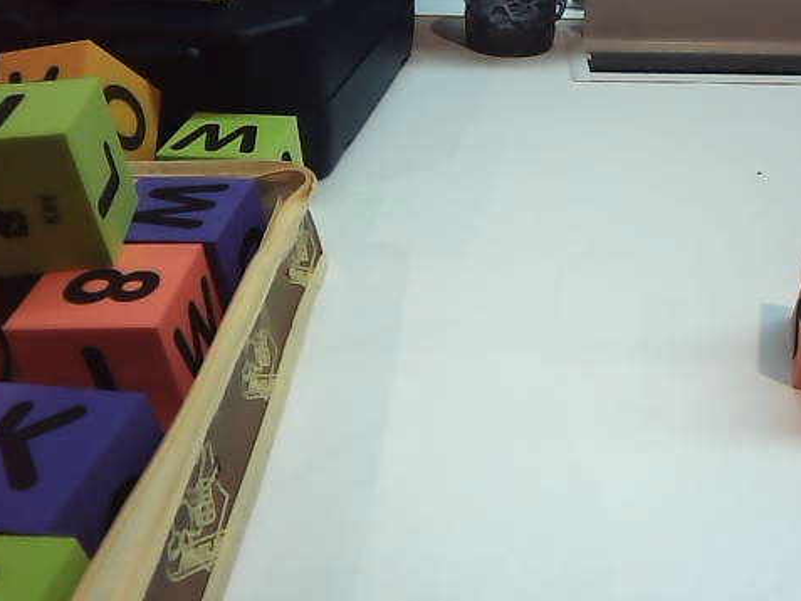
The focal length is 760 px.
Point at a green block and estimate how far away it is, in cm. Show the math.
Pixel: (41, 180)
Edges: (32, 83), (46, 269)
Apparent span = √((46 - 32)² + (269 - 83)²) = 187 px
Actual span ≈ 6.6 cm
Depth = focal length × actual span / apparent span = 760 × 6.6 / 187 = 26.8 cm
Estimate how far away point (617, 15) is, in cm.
65.2
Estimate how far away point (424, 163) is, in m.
0.47
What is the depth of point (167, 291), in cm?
26.4
